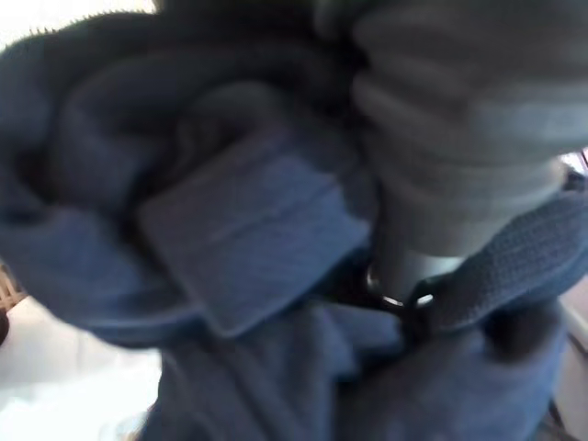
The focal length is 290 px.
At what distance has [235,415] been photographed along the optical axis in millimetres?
63

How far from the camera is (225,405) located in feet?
0.21

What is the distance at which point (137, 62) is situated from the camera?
0.06 metres

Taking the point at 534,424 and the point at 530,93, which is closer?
the point at 530,93

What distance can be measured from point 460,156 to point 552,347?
6.7 centimetres

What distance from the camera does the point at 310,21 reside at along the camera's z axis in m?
0.07

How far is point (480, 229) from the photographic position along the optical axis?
68 mm

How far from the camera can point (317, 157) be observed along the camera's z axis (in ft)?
0.21

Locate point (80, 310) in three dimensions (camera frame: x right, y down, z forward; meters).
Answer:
(-0.052, 0.018, 0.068)

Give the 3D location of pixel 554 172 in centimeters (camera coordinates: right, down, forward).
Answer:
(5.8, -1.5, 6.6)

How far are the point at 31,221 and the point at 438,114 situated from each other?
0.307 ft

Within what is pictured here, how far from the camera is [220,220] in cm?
6.4

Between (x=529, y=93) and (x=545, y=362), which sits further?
(x=545, y=362)

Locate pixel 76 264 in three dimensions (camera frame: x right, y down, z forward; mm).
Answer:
(-49, 6, 64)

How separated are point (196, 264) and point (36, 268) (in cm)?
3.8

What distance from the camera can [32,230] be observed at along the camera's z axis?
0.06 meters

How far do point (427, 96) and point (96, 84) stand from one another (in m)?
0.07

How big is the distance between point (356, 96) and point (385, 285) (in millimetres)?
46

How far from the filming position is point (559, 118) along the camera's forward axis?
0.190ft

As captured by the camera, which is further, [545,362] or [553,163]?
[545,362]
